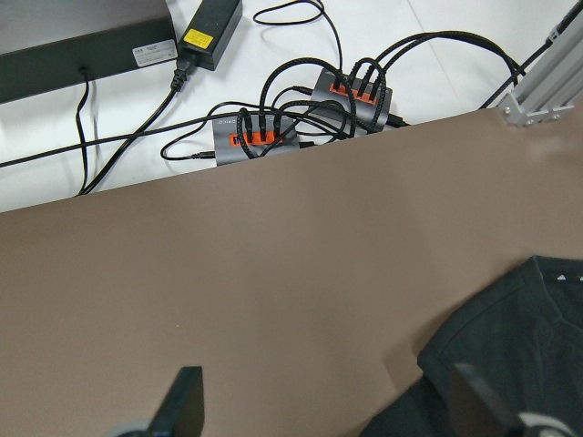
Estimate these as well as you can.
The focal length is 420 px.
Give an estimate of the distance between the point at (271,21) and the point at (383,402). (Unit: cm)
47.6 cm.
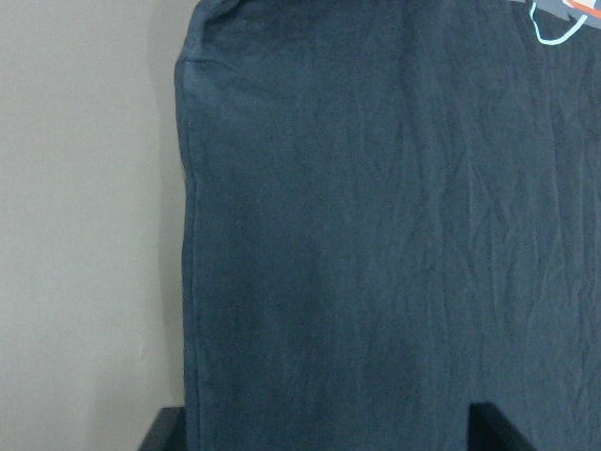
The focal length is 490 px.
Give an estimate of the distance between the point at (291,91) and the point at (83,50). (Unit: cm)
9.6 cm.
